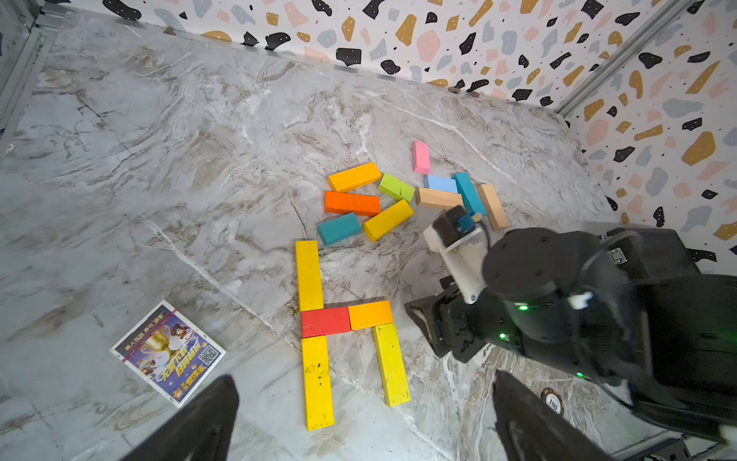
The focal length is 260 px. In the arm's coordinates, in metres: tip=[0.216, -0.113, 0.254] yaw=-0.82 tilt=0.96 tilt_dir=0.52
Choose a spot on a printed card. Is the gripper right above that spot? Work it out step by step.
Printed card: pixel (167, 354)
Spot straight below the gripper: (300, 378)
Gap right in the picture ≈ -0.137 m
Gap up in the picture ≈ 0.023 m
Picture right, in the arm's axes = (cos(yaw), sin(yaw)) = (cos(-0.82), sin(-0.82)) = (0.682, -0.731)
Picture up, in the arm's axes = (-sin(yaw), cos(yaw)) = (0.731, 0.682)
Move = gap right × picture right + gap up × picture up = -0.137 × (0.682, -0.731) + 0.023 × (0.731, 0.682) = (-0.077, 0.116) m
New position = tip + move = (0.216, -0.113) + (-0.077, 0.116) = (0.139, 0.003) m
Length of the move = √((-0.077)² + 0.116²) = 0.139 m
Lined up (within 0.02 m)? 0.139 ≥ 0.02, so no
